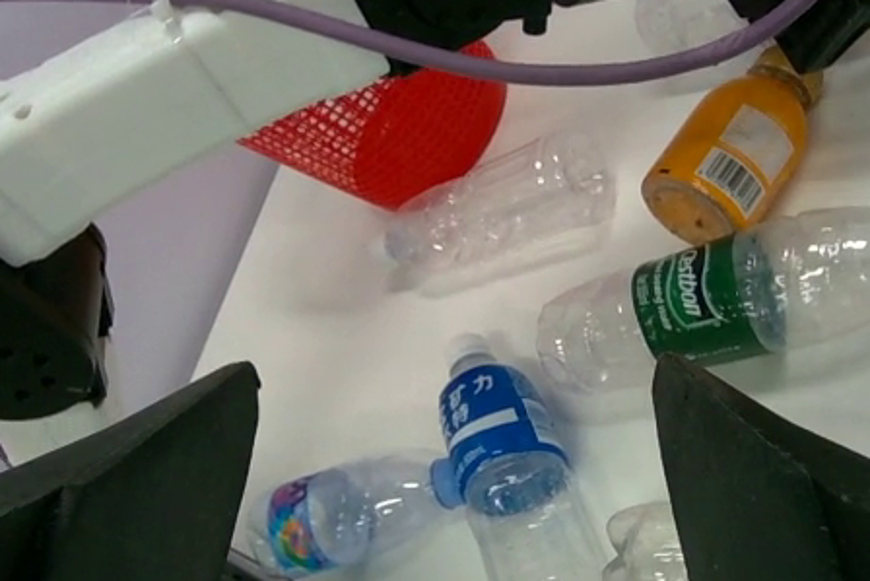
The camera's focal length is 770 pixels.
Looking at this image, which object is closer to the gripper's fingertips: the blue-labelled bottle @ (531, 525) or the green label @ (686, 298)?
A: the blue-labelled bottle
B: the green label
B
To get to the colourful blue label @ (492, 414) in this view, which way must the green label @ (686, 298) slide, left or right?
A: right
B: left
B
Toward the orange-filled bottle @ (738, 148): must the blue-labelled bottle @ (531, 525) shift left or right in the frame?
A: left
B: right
B
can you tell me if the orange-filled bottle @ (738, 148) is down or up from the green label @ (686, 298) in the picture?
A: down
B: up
B
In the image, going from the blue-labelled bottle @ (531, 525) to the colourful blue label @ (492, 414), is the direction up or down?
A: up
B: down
A
